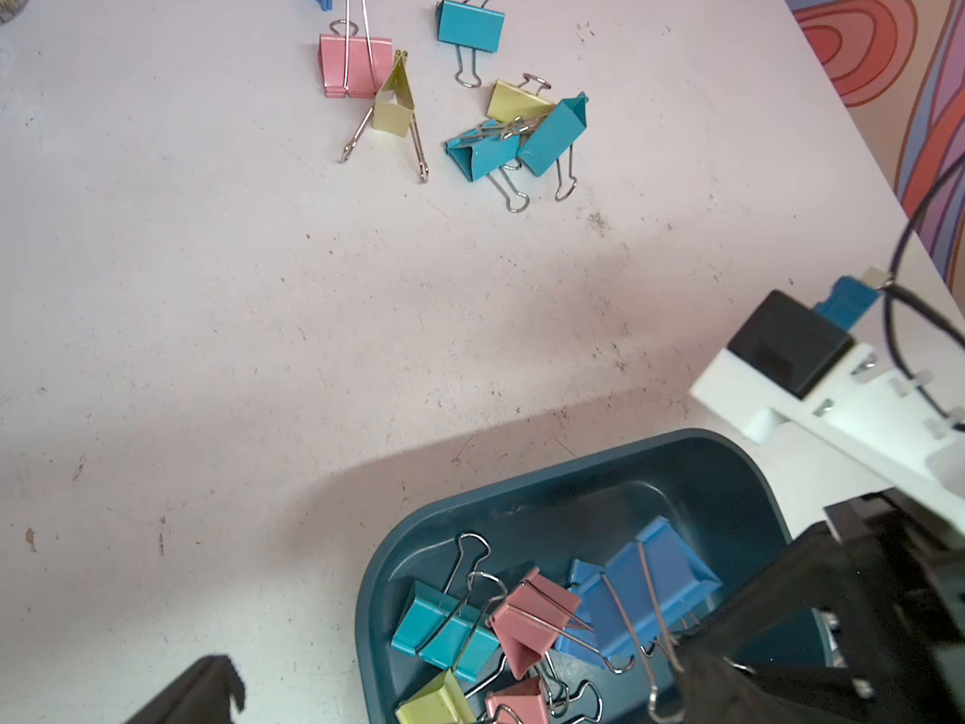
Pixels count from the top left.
Would rotating the camera to the left push the blue clip at column 685, row 580 further from the centre of view?
(1) yes (2) no
Answer: 1
To bring the blue clip at column 685, row 580 to the middle of the view, should the image content be dragged right or left?
(1) right (2) left
Answer: 2
If a finger tracing straight across the picture must touch the teal clip at column 561, row 129 before the pink clip at column 364, row 85, does it start from the right or left?
(1) left (2) right
Answer: 2
Looking at this photo, which side of the teal clip at column 561, row 129 holds the pink clip at column 364, row 85, left or right?
(1) right (2) left
Answer: 2
